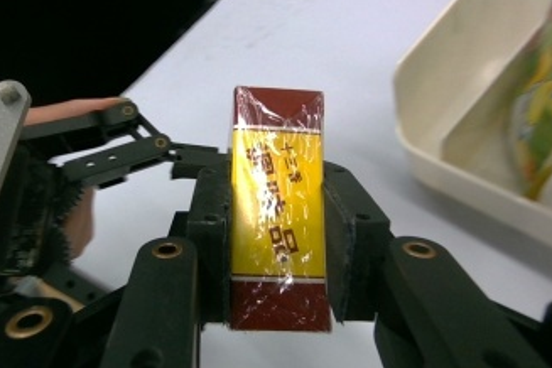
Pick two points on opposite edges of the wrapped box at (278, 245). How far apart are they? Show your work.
True span ~ 6.5 cm
Endpoints: (274, 90), (281, 330)
Span in pixels = sqrt((281 - 274)**2 + (330 - 90)**2) = 240 px
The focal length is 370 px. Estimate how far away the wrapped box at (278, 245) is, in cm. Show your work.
Depth = focal length * true span / span in pixels = 370 * 6.5 / 240 = 10.0 cm
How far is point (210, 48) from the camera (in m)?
0.463
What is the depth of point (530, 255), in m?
0.212
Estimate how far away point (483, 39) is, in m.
0.258
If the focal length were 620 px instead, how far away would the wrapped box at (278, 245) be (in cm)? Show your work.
Depth = focal length * true span / span in pixels = 620 * 6.5 / 240 = 16.8 cm
